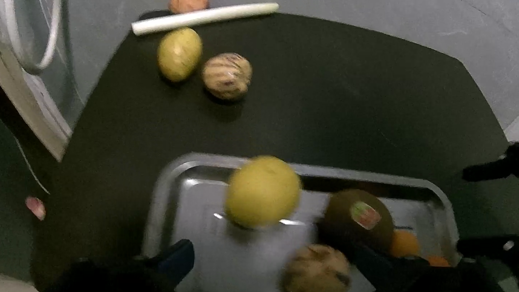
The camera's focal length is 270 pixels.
the stickered brown fruit seen at 359,220 grasp width:
26 mm
